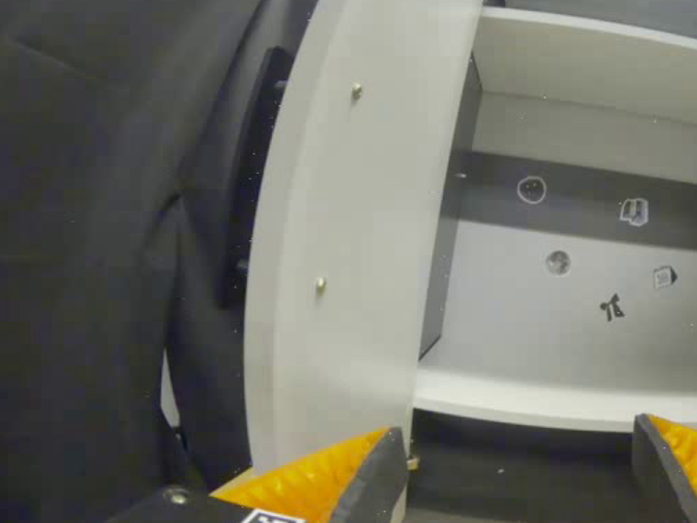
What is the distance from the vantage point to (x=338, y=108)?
0.193 m

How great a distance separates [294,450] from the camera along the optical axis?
0.202 metres

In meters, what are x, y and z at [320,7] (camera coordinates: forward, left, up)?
(0.169, 0.022, 0.125)

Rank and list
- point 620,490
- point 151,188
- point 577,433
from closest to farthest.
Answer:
point 620,490 → point 577,433 → point 151,188

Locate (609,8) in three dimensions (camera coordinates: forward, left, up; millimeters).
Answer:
(485, -372, 447)

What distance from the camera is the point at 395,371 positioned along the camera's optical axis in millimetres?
357

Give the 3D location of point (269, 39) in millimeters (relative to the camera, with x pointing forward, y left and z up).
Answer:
(1080, 267, 667)

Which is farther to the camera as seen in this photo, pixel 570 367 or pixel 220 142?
pixel 220 142

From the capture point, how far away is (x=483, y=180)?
0.587 m

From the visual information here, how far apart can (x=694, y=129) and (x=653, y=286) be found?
0.922 feet

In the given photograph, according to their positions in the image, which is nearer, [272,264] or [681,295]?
[272,264]

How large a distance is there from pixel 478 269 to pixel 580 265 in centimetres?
14.7

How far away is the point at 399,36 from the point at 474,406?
0.367 m

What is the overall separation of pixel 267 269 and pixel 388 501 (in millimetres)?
109

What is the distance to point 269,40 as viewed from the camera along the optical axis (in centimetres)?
108.0

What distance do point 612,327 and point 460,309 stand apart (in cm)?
22.6

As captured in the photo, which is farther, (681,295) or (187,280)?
(187,280)

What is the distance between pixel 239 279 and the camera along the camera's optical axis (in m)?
1.054

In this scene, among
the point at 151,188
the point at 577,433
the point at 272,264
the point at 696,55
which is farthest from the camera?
the point at 151,188

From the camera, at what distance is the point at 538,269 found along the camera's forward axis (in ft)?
1.888

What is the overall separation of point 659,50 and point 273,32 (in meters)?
1.046

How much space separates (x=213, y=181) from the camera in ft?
3.496

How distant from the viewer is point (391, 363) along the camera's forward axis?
343mm
